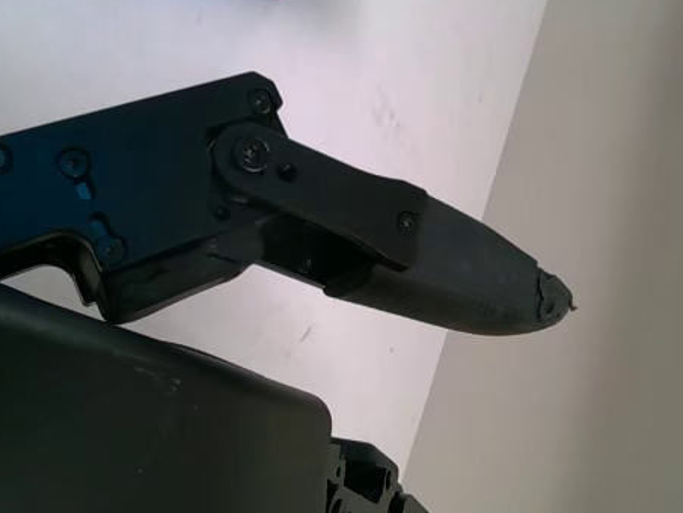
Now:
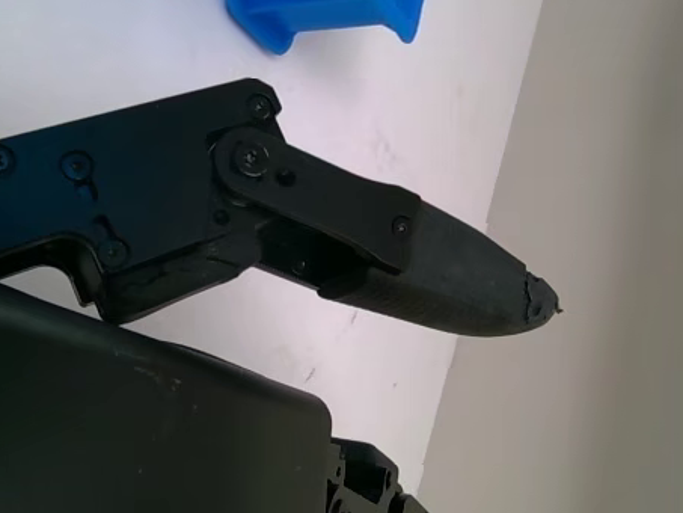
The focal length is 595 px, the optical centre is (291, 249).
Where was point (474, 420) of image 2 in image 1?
[469, 391]
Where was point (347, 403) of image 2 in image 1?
[341, 367]
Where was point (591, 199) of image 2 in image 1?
[598, 175]
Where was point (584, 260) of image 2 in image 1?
[587, 235]
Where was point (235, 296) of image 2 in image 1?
hidden
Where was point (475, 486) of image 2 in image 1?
[468, 456]
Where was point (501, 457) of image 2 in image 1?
[495, 429]
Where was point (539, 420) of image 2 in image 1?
[534, 393]
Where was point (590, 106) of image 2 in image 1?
[601, 80]
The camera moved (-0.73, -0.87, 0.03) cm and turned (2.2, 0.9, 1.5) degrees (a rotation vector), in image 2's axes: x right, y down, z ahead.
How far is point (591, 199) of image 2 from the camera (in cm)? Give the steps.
Match in image 1: (598, 175)
Lens distortion: small
Without the rotation = (598, 175) rotated by (-2.2, -0.9, -1.5) degrees = (583, 191)
Parallax in x = 583 - 591 = -8 px, too small to triangulate
Estimated depth ≈ 53.4 cm
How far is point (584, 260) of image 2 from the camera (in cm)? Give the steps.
Match in image 1: (587, 235)
Lens distortion: small
Without the rotation = (587, 235) rotated by (-2.2, -0.9, -1.5) degrees = (575, 250)
Parallax in y = 250 - 260 = -10 px
Pixels from centre = 250 - 249 = 1 px
Depth = (focal length × move down - pixels from centre × move ahead) / parallax = (595 × (-0.87) - 1 × 0.03) / (-10) = (-517.65 - 0.03) / (-10) = -517.68 / (-10) = 51.8 cm
